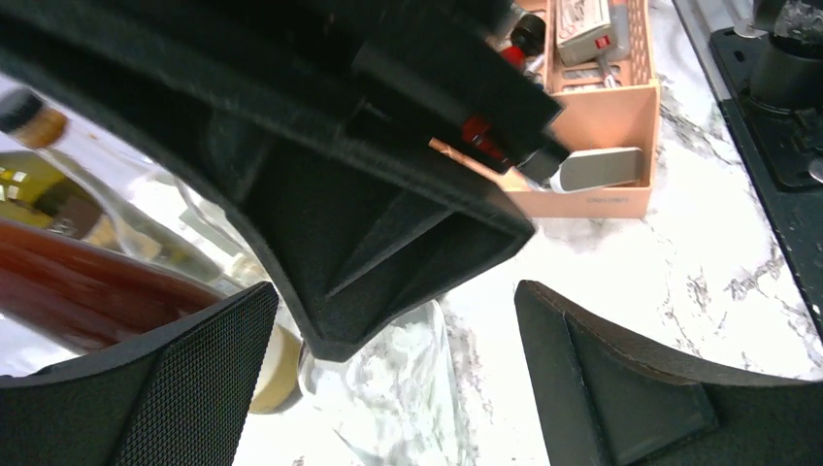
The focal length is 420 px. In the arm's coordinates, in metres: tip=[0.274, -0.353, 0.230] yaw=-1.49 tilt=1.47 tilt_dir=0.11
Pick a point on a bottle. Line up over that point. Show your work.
Bottle: pixel (52, 188)
Where the gripper would land: (494, 412)
Gap right in the image ≈ -0.288 m
Gap up in the image ≈ 0.145 m
Image right, in the arm's axes = (cos(yaw), sin(yaw)) = (cos(-1.49), sin(-1.49)) = (0.081, -0.997)
Image up, in the arm's axes = (-sin(yaw), cos(yaw)) = (0.997, 0.081)
Move = gap right × image right + gap up × image up = -0.288 × (0.081, -0.997) + 0.145 × (0.997, 0.081) = (0.121, 0.299) m
Target = tip + move = (0.274, -0.353) + (0.121, 0.299) = (0.395, -0.054) m
Distance to move = √(0.121² + 0.299²) = 0.323 m
Lined up before the move (within 0.02 m)? 0.323 ≥ 0.02, so no
